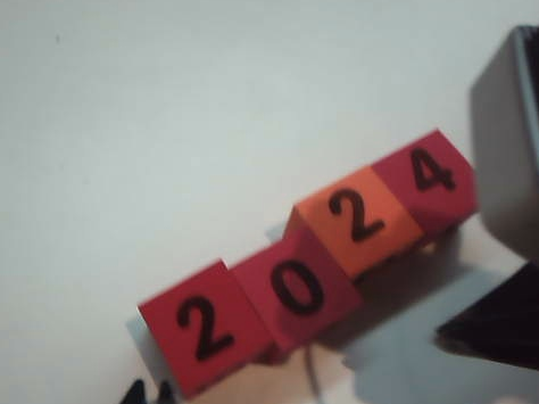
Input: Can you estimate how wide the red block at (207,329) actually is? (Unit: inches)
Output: 2.0 in.
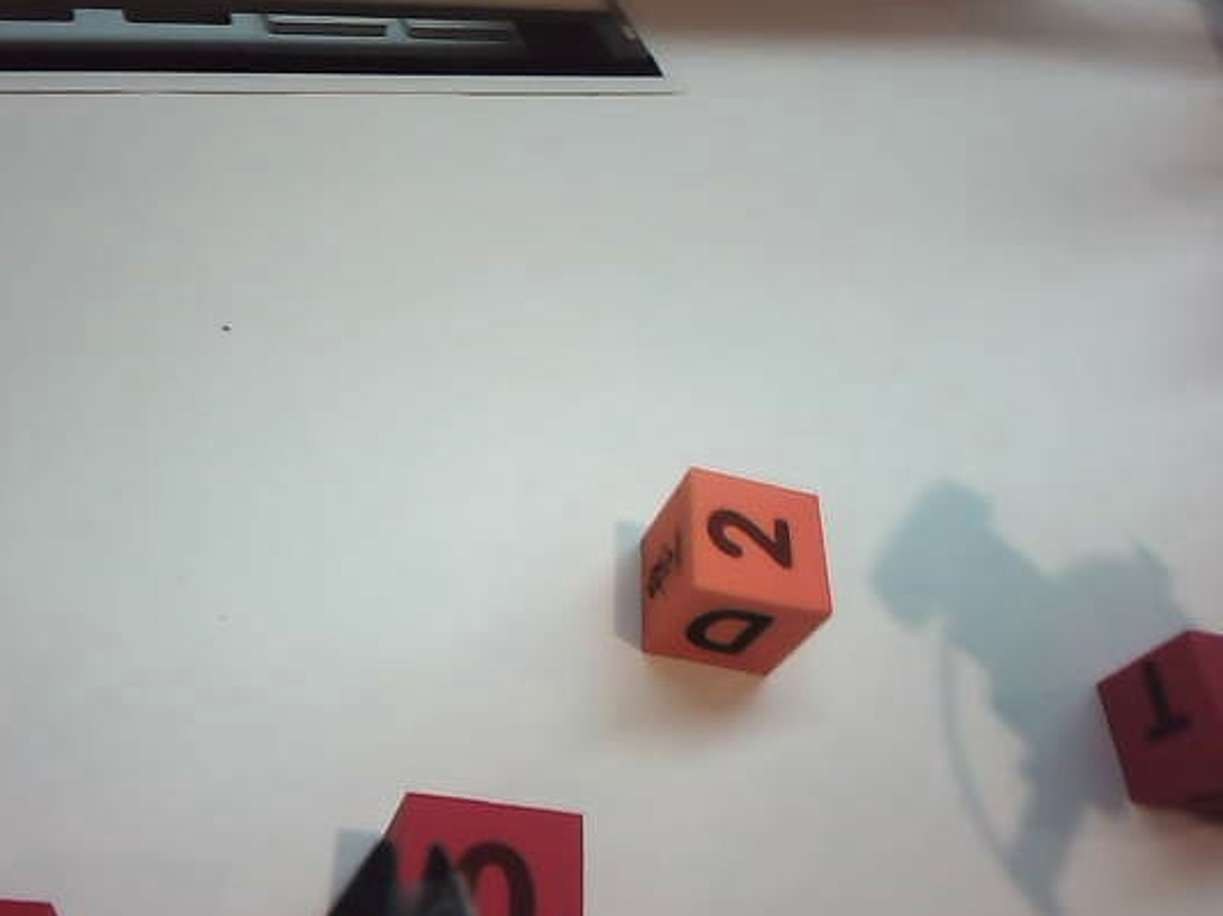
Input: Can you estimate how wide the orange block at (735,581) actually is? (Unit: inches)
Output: 2.8 in.
